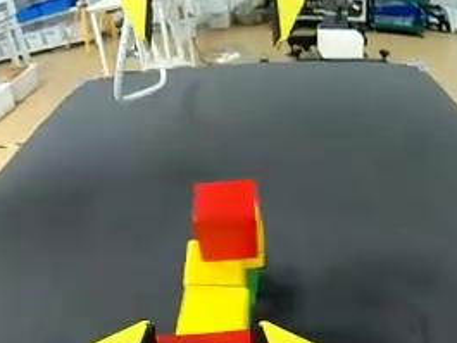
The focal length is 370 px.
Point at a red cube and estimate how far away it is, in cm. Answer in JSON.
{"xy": [225, 214], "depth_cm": 17.0}
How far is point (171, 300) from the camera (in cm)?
27.3
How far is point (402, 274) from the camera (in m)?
0.263
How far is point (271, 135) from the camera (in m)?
0.443
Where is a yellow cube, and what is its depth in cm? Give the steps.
Pixel: (209, 309)
Opposite edges: (180, 310), (249, 310)
Size in pixels = 249 - 180 = 69 px
Real size ≈ 3.2 cm
Depth = focal length * real size / size in pixels = 370 * 3.2 / 69 = 17.2 cm
